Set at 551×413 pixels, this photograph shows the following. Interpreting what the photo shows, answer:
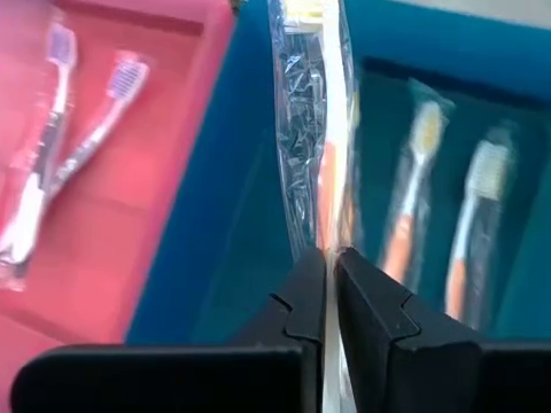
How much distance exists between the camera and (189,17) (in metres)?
0.242

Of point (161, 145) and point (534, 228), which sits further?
point (161, 145)

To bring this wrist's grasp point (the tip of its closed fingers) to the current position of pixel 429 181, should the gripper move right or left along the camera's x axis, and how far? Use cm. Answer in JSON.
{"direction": "right", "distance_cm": 6.9}

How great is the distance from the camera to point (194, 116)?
195 mm

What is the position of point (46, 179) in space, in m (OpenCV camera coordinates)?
(-0.157, -0.019, 0.268)

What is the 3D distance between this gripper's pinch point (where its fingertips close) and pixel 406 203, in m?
0.108

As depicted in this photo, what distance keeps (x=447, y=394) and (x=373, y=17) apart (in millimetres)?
178

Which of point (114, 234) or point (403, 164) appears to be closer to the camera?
point (403, 164)

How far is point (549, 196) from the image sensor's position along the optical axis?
178mm

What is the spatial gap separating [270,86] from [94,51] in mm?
149

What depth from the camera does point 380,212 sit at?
0.694 ft

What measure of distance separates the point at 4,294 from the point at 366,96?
29.4 cm

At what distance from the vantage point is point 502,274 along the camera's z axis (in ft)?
0.630

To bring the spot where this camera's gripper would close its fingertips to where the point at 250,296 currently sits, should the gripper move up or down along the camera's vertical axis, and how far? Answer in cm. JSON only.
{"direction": "down", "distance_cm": 3.9}

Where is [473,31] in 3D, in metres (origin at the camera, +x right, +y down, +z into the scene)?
(0.089, -0.079, 0.160)

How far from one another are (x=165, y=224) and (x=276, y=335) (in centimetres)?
13.9

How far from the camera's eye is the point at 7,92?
307 millimetres

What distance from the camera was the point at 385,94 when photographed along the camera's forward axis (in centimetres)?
21.8

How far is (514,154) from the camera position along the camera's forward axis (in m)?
0.192

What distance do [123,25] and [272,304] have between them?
27.8 cm

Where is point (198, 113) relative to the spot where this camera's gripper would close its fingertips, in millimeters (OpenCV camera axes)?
(-58, -66, 88)

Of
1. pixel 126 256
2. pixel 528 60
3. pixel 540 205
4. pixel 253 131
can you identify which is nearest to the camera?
pixel 528 60

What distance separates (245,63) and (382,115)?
0.085 meters

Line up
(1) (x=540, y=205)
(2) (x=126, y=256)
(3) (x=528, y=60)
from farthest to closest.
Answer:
(2) (x=126, y=256) > (1) (x=540, y=205) > (3) (x=528, y=60)

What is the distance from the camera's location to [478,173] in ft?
0.636

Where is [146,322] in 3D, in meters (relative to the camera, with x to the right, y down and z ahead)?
(-0.066, 0.060, 0.199)

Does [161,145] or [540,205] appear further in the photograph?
[161,145]
